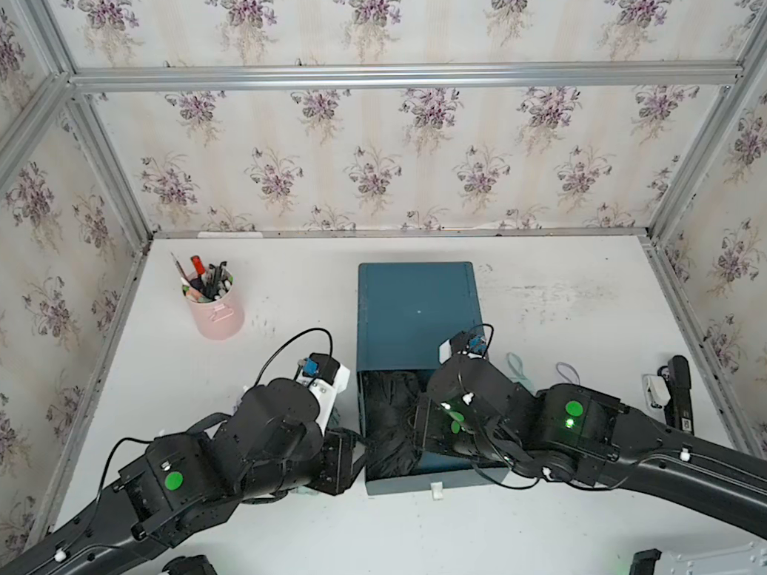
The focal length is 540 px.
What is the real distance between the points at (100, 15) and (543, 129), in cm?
82.4
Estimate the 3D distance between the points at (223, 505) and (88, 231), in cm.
80.0
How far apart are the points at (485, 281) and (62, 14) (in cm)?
89.7
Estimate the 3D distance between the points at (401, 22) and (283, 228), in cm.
53.0
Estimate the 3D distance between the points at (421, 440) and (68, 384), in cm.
72.6
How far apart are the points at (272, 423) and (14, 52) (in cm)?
76.7
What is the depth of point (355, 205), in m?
1.215
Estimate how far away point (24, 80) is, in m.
0.868
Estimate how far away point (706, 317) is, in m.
1.121
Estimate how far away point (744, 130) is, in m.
1.005
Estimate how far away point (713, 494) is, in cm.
44.1
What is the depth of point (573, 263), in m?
1.193
